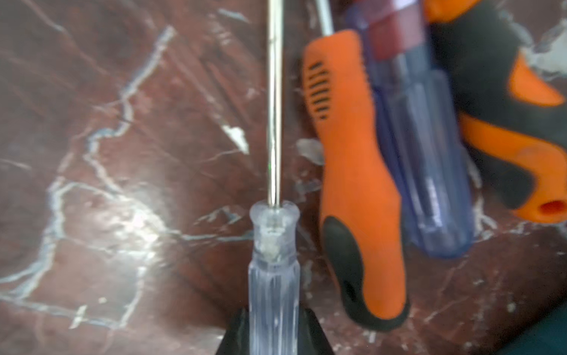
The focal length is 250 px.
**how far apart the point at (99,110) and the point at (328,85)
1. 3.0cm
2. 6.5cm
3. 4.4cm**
2. 6.5cm

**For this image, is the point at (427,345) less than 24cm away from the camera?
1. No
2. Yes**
2. Yes

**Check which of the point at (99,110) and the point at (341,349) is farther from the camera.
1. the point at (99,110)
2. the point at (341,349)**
2. the point at (341,349)

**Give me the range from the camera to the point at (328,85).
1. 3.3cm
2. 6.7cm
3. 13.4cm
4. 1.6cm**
2. 6.7cm

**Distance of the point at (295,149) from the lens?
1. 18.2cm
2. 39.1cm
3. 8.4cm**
3. 8.4cm

